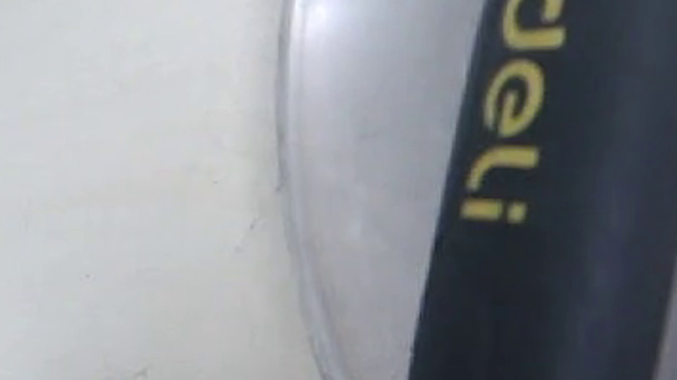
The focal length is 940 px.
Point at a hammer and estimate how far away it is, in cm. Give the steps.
Pixel: (523, 371)
Edge pixels: (418, 328), (652, 372)
Size in the image = √((652 − 418)² + (372 − 328)²) = 238 px
Physical size ≈ 2.5 cm
Distance = focal length × physical size ÷ size in the image = 940 × 2.5 ÷ 238 = 9.9 cm
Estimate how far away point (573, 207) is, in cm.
9.1
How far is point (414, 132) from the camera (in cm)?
16.0
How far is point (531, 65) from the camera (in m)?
0.09
